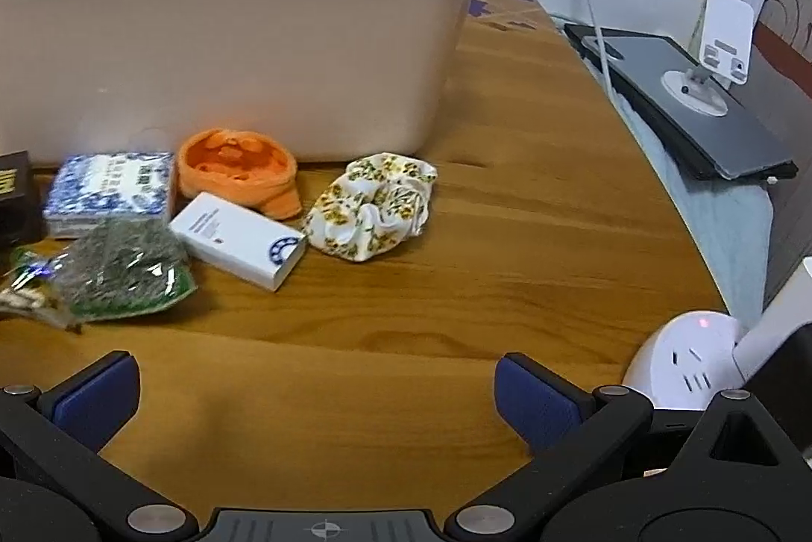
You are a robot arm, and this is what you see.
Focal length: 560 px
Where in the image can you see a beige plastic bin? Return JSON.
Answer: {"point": [209, 32]}
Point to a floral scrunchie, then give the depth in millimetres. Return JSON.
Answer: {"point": [372, 204], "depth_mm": 272}
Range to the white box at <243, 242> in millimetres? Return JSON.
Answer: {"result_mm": 258}
